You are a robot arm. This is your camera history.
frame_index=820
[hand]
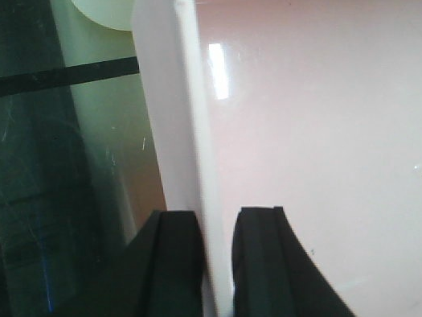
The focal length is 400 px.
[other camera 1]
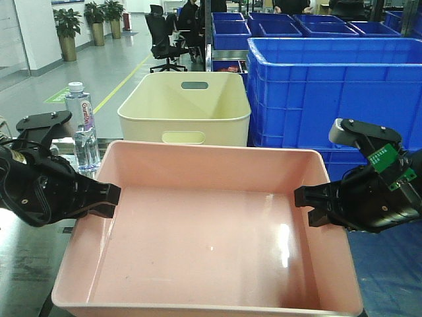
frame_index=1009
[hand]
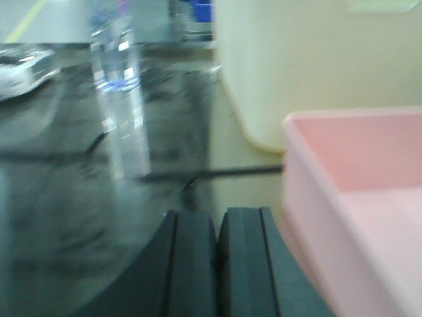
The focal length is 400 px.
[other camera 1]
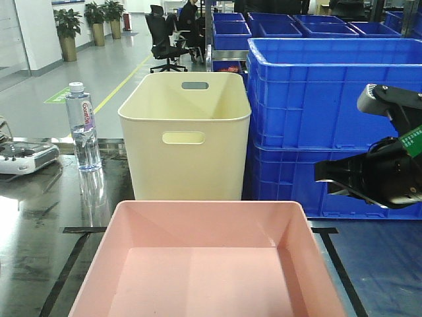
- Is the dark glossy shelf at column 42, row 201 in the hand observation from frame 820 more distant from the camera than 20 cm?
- Yep
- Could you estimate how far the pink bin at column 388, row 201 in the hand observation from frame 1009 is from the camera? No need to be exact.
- The camera is separated from the pink bin at column 388, row 201 in the hand observation from frame 1009 by 41 cm.
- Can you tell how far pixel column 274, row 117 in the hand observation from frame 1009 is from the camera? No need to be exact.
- The distance from the camera to pixel column 274, row 117 in the hand observation from frame 1009 is 46 cm.
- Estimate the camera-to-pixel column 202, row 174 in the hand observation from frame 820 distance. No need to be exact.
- From the lens, pixel column 202, row 174 in the hand observation from frame 820 is about 9 cm away.
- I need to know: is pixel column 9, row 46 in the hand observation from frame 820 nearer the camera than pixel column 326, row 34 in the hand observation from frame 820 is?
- Nope
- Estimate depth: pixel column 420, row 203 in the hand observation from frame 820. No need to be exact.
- Looking through the camera, pixel column 420, row 203 in the hand observation from frame 820 is about 23 cm away.
